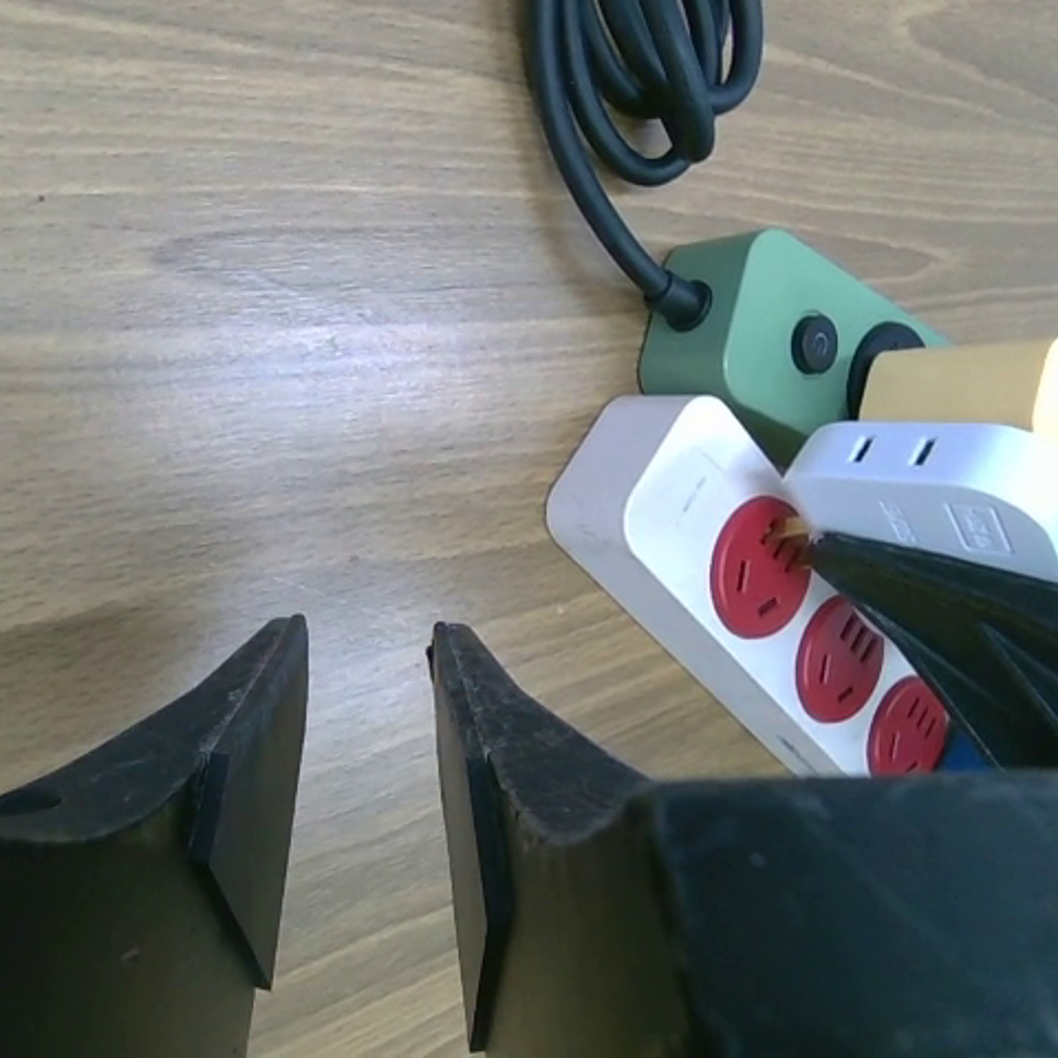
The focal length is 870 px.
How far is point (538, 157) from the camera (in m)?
0.210
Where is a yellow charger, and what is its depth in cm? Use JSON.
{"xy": [1030, 384], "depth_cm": 18.9}
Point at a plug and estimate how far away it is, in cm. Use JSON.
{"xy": [997, 497], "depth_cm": 15.8}
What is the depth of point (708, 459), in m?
0.207
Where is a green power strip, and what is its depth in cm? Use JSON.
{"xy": [772, 285], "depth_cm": 21.2}
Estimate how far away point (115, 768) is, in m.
0.083
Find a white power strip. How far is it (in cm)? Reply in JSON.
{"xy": [668, 501], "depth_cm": 20.3}
